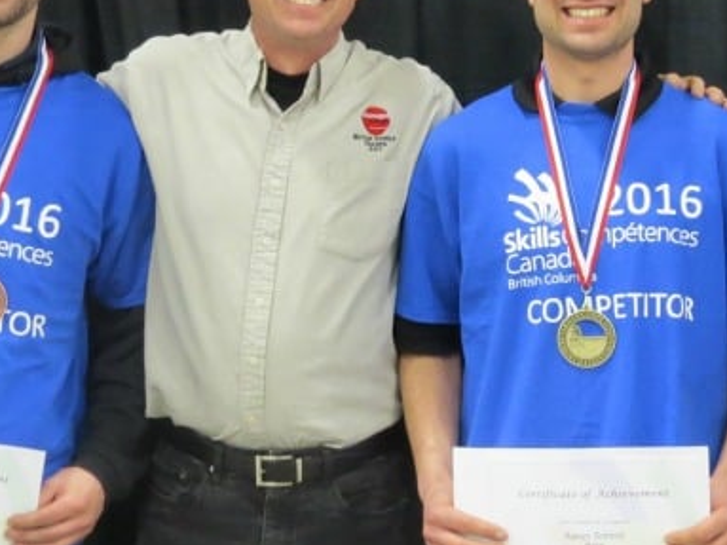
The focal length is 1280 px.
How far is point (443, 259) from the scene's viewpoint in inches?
84.0

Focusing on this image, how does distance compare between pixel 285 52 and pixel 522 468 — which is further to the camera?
pixel 285 52

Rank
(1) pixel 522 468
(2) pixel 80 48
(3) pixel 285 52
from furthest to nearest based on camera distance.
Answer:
(2) pixel 80 48
(3) pixel 285 52
(1) pixel 522 468

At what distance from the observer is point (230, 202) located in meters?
2.21

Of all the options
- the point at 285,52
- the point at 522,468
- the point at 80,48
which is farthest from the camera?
the point at 80,48

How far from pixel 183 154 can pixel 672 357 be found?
903 millimetres

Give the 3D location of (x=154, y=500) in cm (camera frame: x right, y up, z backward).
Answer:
(-36, -39, -228)

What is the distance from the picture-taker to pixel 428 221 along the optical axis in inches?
84.0

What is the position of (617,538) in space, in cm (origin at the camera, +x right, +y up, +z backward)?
(38, -40, -190)

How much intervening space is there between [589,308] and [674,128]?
337mm

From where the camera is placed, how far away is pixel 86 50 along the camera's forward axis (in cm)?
269

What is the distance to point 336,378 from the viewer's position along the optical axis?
2.18m

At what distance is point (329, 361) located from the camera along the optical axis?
2171 millimetres

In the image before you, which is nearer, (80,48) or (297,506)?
(297,506)

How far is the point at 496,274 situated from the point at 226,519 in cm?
63

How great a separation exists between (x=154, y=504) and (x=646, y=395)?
0.88m

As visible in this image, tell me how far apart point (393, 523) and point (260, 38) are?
878 millimetres

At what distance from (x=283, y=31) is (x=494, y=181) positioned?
459 millimetres

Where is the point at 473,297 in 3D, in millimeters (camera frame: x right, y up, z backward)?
(178, -40, -2065)

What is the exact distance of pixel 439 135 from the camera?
7.02 ft

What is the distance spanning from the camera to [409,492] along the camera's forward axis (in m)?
2.44

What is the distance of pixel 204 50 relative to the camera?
2337 millimetres
